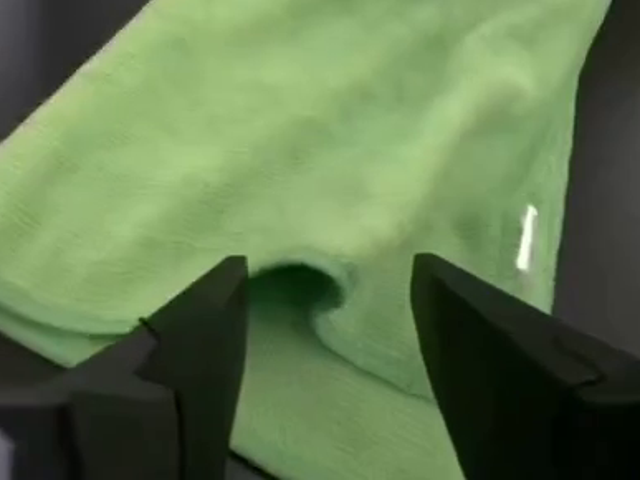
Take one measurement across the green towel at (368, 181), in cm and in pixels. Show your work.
Actual size ≈ 17.3 cm
Opposite edges: (106, 46), (553, 277)
Size in pixels = √((553 - 106)² + (277 - 46)²) = 503 px
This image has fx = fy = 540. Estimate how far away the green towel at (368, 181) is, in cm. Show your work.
Distance from the camera = focal length · actual size / size in pixels = 540 · 17.3 / 503 = 18.6 cm
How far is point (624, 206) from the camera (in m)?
0.20
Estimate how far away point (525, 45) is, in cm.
23.5
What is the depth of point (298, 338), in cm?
14.5
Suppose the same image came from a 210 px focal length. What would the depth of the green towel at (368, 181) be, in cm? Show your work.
Distance from the camera = focal length · actual size / size in pixels = 210 · 17.3 / 503 = 7.2 cm
